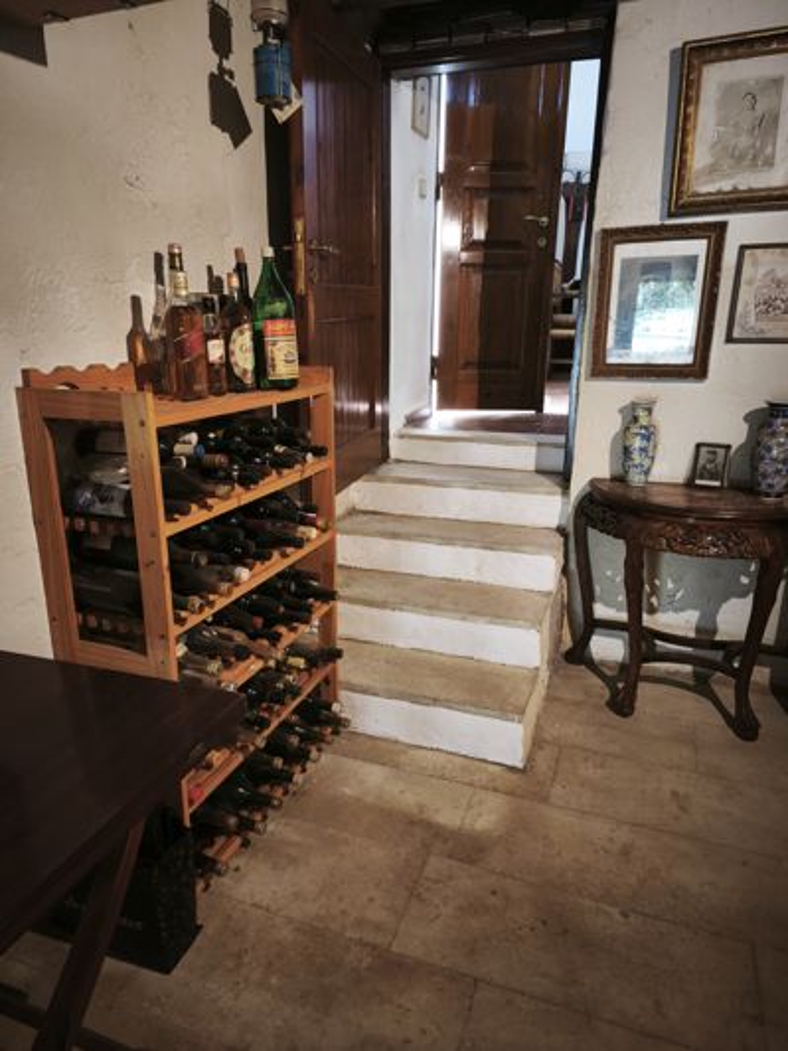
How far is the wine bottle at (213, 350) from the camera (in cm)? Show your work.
Opposite edges: (211, 294), (219, 395)
Physical size ≈ 24.7 cm
Size in pixels = sqrt((219 - 211)^2 + (395 - 294)^2) = 101 px
Focal length ≈ 700 px
Distance = focal length * physical size / size in pixels = 700 * 24.7 / 101 = 171.2 cm
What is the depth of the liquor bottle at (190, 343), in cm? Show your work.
Opposite edges: (180, 270), (190, 400)
Physical size ≈ 28.9 cm
Size in pixels = sqrt((190 - 180)^2 + (400 - 270)^2) = 130 px
Distance = focal length * physical size / size in pixels = 700 * 28.9 / 130 = 155.6 cm
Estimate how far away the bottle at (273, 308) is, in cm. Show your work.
Opposite edges: (269, 246), (279, 389)
Physical size ≈ 37.8 cm
Size in pixels = sqrt((279 - 269)^2 + (389 - 246)^2) = 143 px
Distance = focal length * physical size / size in pixels = 700 * 37.8 / 143 = 185.0 cm
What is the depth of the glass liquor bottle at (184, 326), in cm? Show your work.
Opposite edges: (180, 269), (189, 400)
Physical size ≈ 29.2 cm
Size in pixels = sqrt((189 - 180)^2 + (400 - 269)^2) = 131 px
Distance = focal length * physical size / size in pixels = 700 * 29.2 / 131 = 156.0 cm
